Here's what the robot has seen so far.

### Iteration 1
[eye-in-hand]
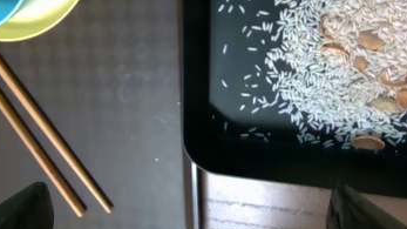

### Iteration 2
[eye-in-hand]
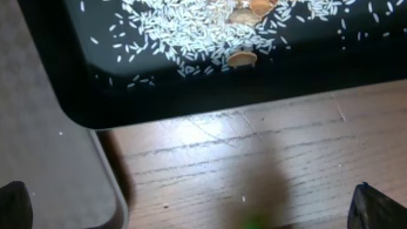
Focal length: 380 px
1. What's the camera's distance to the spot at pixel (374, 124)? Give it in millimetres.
288 millimeters
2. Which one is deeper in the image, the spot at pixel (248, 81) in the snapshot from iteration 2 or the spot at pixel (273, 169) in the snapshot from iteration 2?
The spot at pixel (273, 169) in the snapshot from iteration 2
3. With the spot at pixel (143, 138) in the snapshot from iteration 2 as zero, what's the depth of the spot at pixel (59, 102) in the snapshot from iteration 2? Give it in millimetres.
-57 millimeters
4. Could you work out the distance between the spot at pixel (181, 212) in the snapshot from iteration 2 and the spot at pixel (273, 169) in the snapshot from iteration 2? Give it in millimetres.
92 millimeters
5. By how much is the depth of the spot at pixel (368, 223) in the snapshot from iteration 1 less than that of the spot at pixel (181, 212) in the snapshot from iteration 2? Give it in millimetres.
262 millimeters
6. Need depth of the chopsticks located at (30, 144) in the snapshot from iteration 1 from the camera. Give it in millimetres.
337 millimeters
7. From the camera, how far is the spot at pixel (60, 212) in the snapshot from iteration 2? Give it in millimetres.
356 millimeters
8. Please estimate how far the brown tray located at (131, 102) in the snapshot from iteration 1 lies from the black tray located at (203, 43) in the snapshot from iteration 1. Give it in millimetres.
82 millimeters
